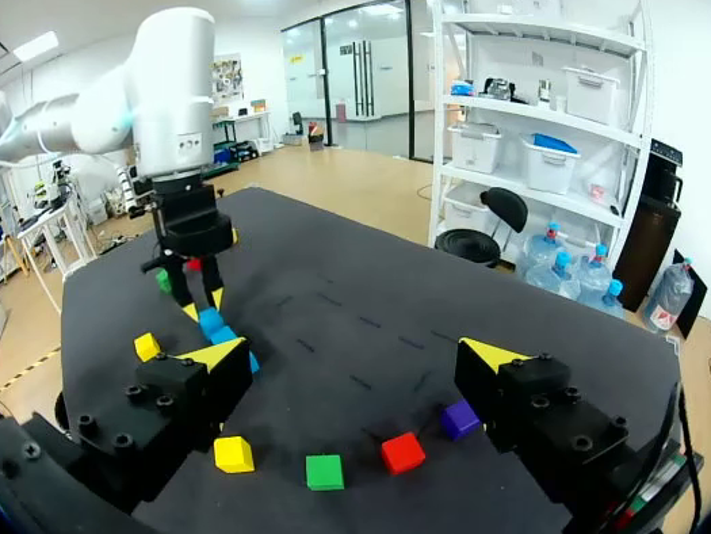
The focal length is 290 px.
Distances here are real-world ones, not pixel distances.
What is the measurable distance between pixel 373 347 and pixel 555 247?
46.87 inches

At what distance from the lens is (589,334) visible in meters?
0.312

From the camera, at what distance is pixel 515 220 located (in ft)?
3.496

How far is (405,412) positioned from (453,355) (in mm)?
97

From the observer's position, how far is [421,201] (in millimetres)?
2489

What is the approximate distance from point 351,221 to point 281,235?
0.156m

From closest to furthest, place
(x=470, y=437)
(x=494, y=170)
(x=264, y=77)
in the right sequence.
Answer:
(x=470, y=437) < (x=494, y=170) < (x=264, y=77)

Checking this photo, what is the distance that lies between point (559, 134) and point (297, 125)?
13.693ft

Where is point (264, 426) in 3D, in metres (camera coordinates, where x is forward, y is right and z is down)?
(0.264, -0.097, 0.174)

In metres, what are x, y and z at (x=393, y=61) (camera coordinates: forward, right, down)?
(2.896, 0.470, -2.562)

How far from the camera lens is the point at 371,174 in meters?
3.133

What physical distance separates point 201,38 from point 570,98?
4.675 ft

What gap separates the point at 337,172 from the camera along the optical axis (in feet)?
10.549

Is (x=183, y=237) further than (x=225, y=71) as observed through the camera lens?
No

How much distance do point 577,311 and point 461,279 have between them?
0.210m

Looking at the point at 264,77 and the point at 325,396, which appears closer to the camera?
the point at 325,396

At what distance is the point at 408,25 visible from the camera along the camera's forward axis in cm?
243.0

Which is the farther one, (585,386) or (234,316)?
(234,316)

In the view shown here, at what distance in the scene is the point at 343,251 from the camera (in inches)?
20.80

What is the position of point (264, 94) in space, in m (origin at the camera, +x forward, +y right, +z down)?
(3.944, -1.532, -2.825)

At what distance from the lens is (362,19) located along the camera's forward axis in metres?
2.733

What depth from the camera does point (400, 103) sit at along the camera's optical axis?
3.212m

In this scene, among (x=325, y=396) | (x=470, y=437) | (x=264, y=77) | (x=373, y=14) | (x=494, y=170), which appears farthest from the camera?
(x=264, y=77)
